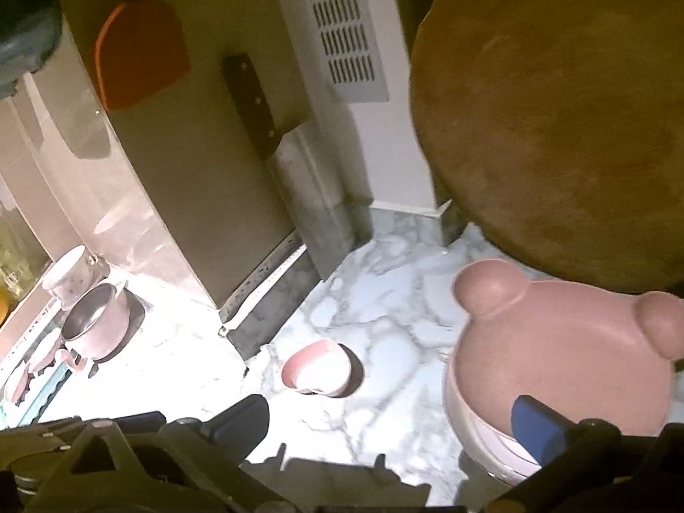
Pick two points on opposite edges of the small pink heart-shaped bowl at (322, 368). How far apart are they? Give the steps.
Physical span: about 5.8 cm
Edge pixels: (313, 393), (320, 339)
Span in pixels = sqrt((320 - 313)^2 + (393 - 339)^2) = 54 px
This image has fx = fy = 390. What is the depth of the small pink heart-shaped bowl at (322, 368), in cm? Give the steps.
Distance from the camera = focal length * physical span / span in pixels = 390 * 5.8 / 54 = 41.9 cm
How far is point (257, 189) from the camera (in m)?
0.398
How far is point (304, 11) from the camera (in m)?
0.329
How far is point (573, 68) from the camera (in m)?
0.243
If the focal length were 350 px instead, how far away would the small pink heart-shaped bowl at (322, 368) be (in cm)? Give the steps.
Distance from the camera = focal length * physical span / span in pixels = 350 * 5.8 / 54 = 37.6 cm
